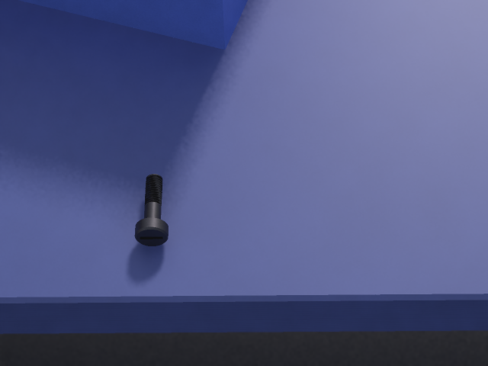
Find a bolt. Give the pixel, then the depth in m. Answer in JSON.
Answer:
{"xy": [152, 220], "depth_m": 0.731}

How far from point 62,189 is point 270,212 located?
9.8cm

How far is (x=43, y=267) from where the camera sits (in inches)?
28.97

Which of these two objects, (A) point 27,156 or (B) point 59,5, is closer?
(A) point 27,156

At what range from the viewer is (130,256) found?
0.738 metres

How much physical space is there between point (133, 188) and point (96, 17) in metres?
0.110

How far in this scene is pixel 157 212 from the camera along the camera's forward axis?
73.9 centimetres

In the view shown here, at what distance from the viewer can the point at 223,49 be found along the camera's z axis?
0.811m

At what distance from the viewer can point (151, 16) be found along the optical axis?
2.655 ft

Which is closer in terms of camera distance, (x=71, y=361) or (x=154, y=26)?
(x=154, y=26)

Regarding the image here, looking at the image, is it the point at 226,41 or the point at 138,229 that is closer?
the point at 138,229

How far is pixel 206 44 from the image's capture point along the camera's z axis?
81.2 centimetres

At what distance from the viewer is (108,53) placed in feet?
2.662

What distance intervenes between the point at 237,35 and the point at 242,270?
14.1 centimetres

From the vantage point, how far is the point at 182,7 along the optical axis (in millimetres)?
796

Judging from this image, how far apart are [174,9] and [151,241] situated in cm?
12.8

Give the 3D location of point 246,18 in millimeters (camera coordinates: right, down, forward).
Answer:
(1, -83, 823)

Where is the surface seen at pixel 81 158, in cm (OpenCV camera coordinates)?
(-7.7, -1.2, 77.2)
